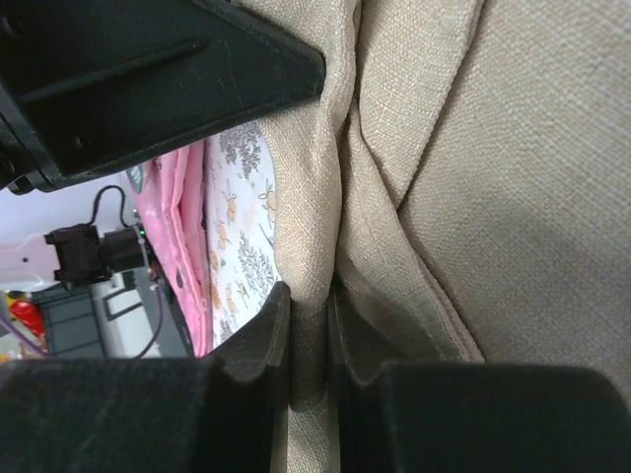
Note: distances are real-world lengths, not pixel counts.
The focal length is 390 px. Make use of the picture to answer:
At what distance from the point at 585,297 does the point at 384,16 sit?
8.3 cm

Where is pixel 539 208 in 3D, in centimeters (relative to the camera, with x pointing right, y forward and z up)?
(4.7, 8.1, 0.7)

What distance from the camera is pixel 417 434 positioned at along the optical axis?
32 mm

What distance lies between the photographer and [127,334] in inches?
102.26

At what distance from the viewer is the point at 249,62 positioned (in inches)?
4.22

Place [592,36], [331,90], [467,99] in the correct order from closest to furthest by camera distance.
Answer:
[592,36]
[467,99]
[331,90]

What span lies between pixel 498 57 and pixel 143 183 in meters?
0.38

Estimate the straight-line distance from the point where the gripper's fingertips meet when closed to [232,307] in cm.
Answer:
16.3

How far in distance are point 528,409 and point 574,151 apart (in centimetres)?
6.1

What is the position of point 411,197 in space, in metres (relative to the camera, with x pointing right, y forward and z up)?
(0.028, 0.112, 0.012)

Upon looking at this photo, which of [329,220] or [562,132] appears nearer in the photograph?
[562,132]

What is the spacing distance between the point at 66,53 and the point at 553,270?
130 millimetres

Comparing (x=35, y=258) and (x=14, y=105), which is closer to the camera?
(x=14, y=105)

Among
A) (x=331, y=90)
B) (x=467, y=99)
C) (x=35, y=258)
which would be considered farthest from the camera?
(x=35, y=258)

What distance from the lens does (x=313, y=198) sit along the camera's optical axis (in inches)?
4.63

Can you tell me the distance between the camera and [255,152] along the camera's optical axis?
196 millimetres

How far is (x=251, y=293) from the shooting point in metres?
0.25

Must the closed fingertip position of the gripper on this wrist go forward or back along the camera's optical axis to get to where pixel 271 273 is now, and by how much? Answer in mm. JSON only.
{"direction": "forward", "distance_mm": 64}

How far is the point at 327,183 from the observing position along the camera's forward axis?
11.7cm

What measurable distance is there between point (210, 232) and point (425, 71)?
23.4 centimetres

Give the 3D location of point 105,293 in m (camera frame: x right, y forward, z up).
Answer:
(-1.455, 2.653, -0.361)

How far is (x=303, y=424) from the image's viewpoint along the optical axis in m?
0.13

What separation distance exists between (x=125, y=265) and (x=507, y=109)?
0.57 metres

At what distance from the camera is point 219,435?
1.64 inches

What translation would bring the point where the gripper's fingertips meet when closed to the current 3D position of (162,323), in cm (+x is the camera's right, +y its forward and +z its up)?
(-27.4, 54.3, -13.0)

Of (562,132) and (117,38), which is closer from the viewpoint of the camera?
(562,132)

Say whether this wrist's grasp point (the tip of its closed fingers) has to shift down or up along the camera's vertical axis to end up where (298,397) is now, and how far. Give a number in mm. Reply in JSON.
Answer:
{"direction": "down", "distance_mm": 31}
